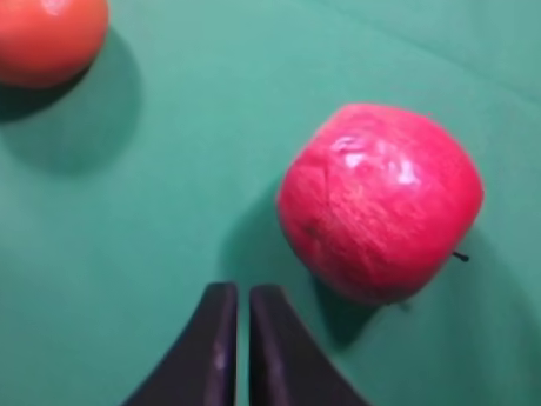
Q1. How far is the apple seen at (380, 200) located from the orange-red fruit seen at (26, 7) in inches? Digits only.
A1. 7.2

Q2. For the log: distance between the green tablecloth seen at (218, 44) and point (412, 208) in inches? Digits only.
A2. 6.1

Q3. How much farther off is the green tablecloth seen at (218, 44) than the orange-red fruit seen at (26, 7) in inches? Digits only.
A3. 2.0

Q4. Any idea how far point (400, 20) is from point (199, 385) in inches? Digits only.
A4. 10.6

